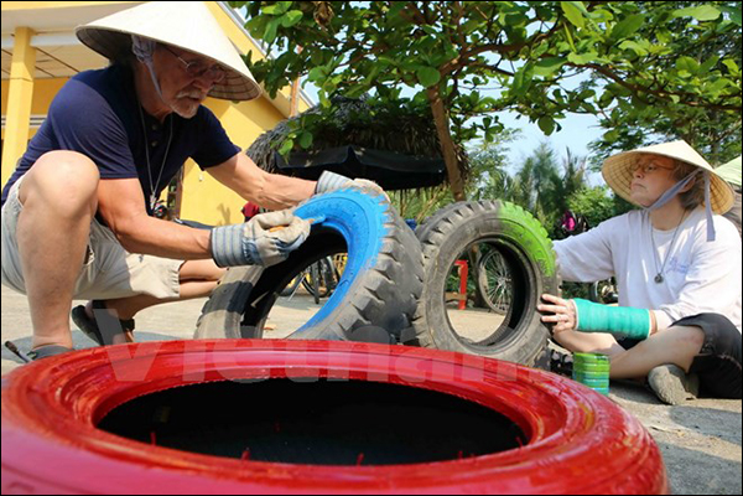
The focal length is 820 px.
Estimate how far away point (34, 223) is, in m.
1.575
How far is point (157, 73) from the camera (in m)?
1.680
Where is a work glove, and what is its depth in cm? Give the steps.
Location: (259, 239)
Edge pixels: (212, 252), (310, 227)
Size in pixels = √((310 − 212)² + (252 − 227)²) = 101 px
Physical size ≈ 20.2 cm
Distance = focal length × physical size / size in pixels = 820 × 20.2 / 101 = 164.0 cm
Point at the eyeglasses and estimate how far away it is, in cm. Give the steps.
Location: (201, 68)
Edge pixels: (161, 45), (223, 78)
Size in pixels = √((223 − 161)² + (78 − 45)²) = 70 px
Physical size ≈ 14.5 cm
Distance = focal length × physical size / size in pixels = 820 × 14.5 / 70 = 169.9 cm
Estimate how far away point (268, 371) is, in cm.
109.6
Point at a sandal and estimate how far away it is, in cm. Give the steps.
Location: (104, 321)
Edge pixels: (72, 314), (130, 332)
Size in pixels = √((130 − 72)² + (332 − 314)²) = 61 px
Physical size ≈ 15.4 cm
Distance = focal length × physical size / size in pixels = 820 × 15.4 / 61 = 207.0 cm
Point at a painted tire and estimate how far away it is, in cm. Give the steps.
Location: (359, 285)
Edge pixels: (198, 323), (419, 246)
Size in pixels = √((419 − 198)² + (323 − 246)²) = 234 px
Physical size ≈ 50.1 cm
Distance = focal length × physical size / size in pixels = 820 × 50.1 / 234 = 175.6 cm
